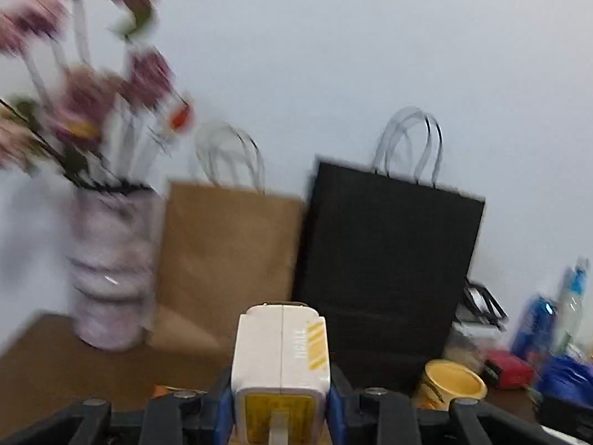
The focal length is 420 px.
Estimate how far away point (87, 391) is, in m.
0.490
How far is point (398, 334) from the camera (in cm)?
61.7
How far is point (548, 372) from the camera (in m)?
0.659
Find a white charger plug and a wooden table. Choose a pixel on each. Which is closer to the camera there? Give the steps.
White charger plug: pixel (281, 355), depth ≈ 13.8 cm
Wooden table: pixel (23, 386), depth ≈ 45.8 cm
Compare the depths: 13.8 < 45.8
Closer to the camera: white charger plug
